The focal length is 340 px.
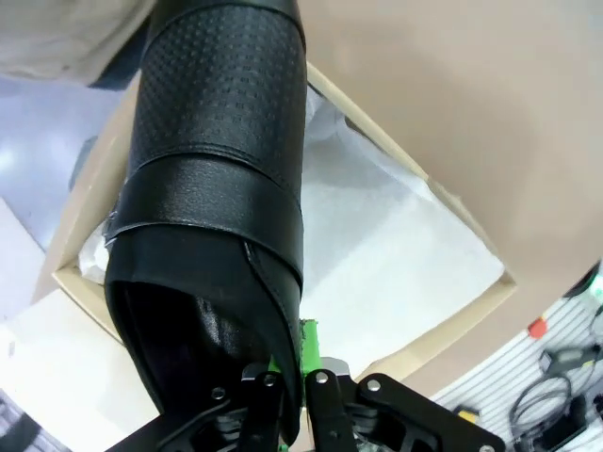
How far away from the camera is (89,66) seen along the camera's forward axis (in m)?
0.395

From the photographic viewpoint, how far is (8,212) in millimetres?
1622

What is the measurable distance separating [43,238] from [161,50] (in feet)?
7.029

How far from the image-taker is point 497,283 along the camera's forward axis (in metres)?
0.360

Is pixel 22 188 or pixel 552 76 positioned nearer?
pixel 552 76

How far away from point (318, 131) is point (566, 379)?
0.828 m

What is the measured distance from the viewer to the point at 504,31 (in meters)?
0.275

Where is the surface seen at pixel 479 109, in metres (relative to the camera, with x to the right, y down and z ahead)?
(0.190, -0.134, 0.313)

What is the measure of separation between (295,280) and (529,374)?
0.777m

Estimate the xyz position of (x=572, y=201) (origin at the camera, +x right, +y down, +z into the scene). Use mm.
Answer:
(342, -43, 333)

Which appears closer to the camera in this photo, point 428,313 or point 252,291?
point 252,291

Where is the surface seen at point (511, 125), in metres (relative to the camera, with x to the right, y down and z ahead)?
(0.231, -0.121, 0.314)

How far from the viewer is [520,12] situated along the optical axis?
10.31 inches

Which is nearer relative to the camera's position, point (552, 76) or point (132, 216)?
point (132, 216)

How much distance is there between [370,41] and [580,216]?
0.340 metres

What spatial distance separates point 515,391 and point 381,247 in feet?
2.197

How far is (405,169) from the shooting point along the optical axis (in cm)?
23.5

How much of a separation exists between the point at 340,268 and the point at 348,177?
0.237 ft

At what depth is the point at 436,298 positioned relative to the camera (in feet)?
1.078

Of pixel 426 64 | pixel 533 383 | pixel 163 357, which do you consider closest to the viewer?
pixel 163 357

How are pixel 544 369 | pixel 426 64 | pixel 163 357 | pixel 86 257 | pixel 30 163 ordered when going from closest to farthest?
1. pixel 163 357
2. pixel 426 64
3. pixel 86 257
4. pixel 544 369
5. pixel 30 163

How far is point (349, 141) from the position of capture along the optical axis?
0.276m

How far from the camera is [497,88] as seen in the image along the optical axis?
30.1cm
